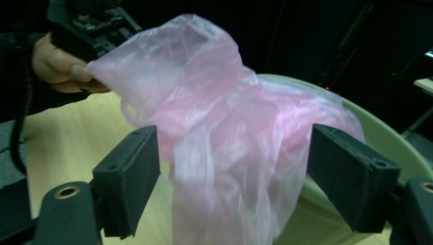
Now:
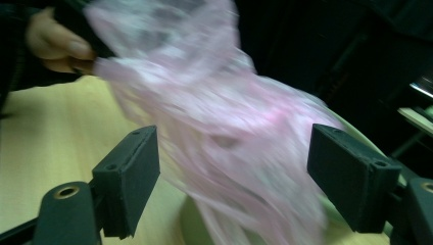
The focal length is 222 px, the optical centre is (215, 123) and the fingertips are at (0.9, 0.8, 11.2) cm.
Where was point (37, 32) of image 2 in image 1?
[41, 58]
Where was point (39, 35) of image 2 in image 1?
[43, 61]
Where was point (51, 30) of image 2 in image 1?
[54, 56]
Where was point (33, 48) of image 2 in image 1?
[39, 74]
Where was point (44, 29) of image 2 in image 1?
[47, 55]
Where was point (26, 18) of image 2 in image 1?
[31, 46]
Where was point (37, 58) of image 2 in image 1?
[45, 83]
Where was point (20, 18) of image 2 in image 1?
[23, 47]
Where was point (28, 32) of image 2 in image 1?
[33, 59]
